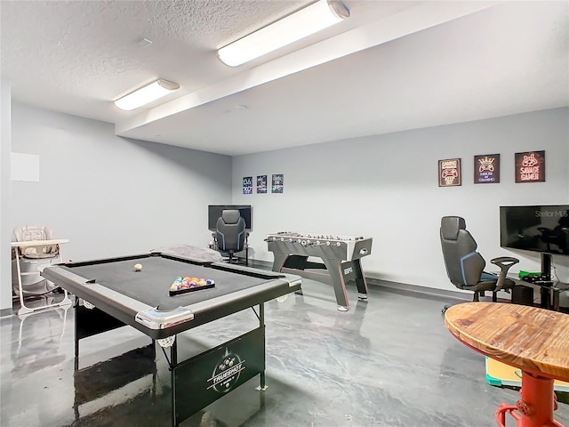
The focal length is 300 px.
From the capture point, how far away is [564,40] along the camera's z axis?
2199 mm

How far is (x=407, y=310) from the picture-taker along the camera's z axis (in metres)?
3.79

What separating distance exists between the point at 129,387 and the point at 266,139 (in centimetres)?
431

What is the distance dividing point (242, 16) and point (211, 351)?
89.8 inches

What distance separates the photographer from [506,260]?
10.5 feet

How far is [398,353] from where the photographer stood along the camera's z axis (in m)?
2.66

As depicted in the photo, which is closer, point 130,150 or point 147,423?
point 147,423

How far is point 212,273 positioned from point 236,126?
9.43 ft

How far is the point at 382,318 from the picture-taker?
3.54m

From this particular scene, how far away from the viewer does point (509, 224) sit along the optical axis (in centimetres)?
372

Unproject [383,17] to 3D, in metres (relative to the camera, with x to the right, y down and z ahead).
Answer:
(0.72, -1.43, 2.18)

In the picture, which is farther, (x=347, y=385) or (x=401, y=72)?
(x=401, y=72)

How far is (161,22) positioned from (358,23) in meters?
1.48

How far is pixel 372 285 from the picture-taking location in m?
5.07

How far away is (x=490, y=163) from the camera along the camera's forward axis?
4.06 metres

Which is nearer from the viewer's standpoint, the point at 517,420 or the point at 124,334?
the point at 517,420

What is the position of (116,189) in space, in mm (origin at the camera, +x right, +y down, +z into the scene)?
(-2889, -404, 5145)

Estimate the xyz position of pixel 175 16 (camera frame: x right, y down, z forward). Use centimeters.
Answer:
(-79, -143, 218)

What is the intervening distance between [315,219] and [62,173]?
4216 mm

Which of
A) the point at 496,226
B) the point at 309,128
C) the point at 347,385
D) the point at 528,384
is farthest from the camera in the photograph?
the point at 309,128

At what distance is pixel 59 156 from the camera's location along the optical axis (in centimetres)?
448

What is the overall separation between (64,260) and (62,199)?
2.97ft

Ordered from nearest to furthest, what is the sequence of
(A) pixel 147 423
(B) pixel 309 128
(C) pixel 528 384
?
(C) pixel 528 384, (A) pixel 147 423, (B) pixel 309 128
